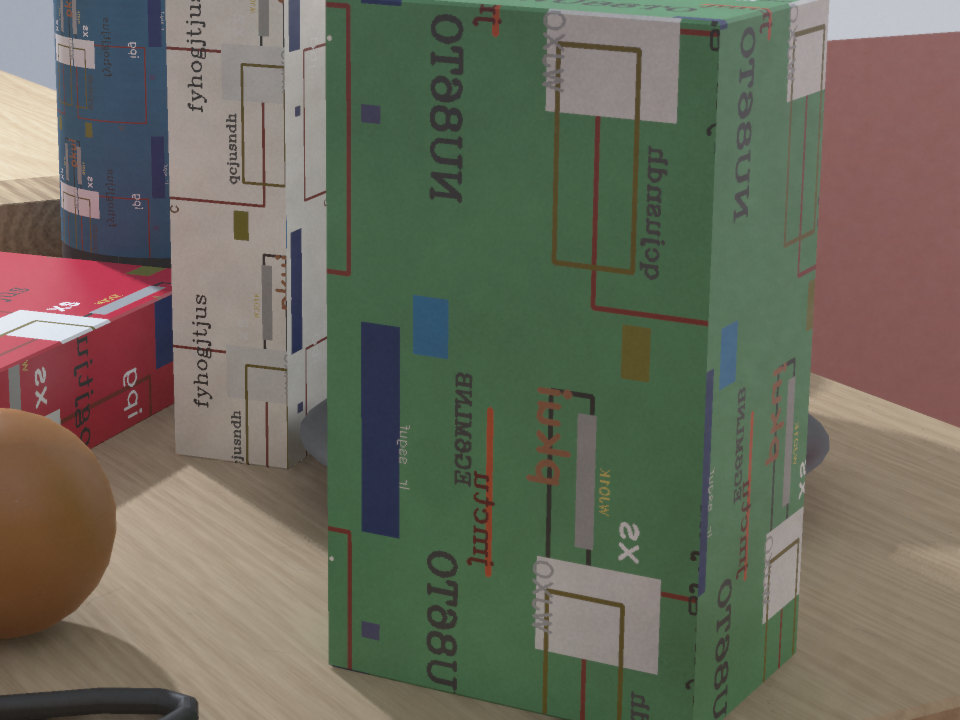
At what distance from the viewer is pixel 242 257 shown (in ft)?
2.300

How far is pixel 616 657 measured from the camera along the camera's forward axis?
52.5cm

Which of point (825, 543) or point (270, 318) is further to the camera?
point (270, 318)

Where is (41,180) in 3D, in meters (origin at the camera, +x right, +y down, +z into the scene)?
(-0.172, -0.071, 0.917)

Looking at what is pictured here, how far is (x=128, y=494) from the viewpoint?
0.690m

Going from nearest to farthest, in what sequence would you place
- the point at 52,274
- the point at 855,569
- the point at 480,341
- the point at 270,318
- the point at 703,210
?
the point at 703,210 → the point at 480,341 → the point at 855,569 → the point at 270,318 → the point at 52,274

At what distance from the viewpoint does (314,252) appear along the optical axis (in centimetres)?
71.4

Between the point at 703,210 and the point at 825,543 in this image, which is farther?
the point at 825,543

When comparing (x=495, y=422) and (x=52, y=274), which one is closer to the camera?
(x=495, y=422)

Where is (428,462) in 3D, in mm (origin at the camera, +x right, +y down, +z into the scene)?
(-12, 24, 537)

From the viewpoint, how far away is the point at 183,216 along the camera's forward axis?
70.5 centimetres

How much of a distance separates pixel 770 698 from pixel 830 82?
5.338 metres

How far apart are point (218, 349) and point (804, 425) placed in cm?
22.1

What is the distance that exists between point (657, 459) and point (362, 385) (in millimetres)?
75

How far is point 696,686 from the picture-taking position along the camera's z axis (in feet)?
1.699

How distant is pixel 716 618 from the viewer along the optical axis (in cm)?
52.3

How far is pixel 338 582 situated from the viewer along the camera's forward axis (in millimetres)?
557

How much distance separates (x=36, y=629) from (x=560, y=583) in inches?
5.29

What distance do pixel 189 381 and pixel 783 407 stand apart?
0.779 ft

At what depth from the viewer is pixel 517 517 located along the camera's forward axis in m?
0.529

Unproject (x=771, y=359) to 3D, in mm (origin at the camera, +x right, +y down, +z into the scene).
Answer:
(66, 0, 532)

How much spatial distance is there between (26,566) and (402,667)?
0.302 ft

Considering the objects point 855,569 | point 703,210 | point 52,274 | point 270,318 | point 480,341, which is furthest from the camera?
point 52,274
